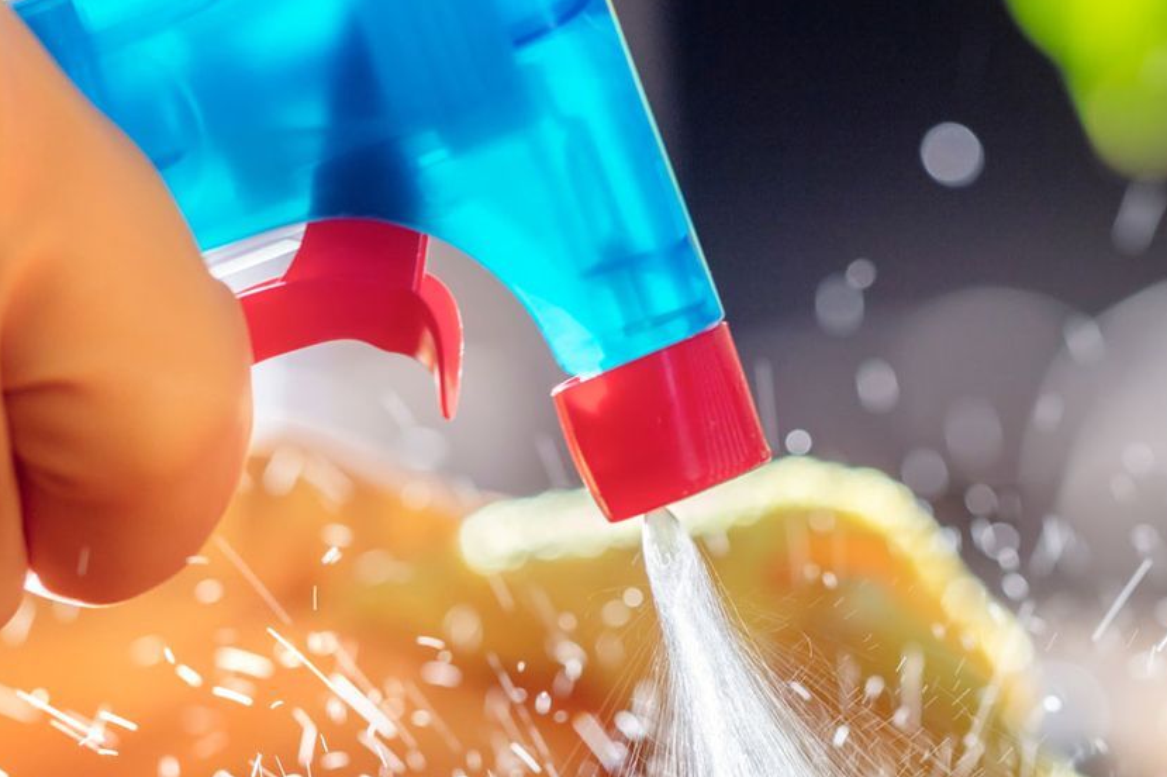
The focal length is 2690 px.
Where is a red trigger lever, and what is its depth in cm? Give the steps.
Pixel: (361, 299)
Endpoints: (249, 289), (463, 327)
Span in the image = √((463 − 249)² + (327 − 289)²) = 217 px
True span ≈ 2.0 cm
Depth = focal length × true span / span in the image = 2690 × 2.0 / 217 = 24.8 cm
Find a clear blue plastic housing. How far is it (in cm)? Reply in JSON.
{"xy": [382, 37], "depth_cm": 24.2}
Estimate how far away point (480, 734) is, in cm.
32.9
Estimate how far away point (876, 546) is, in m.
0.33
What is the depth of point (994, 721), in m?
0.31
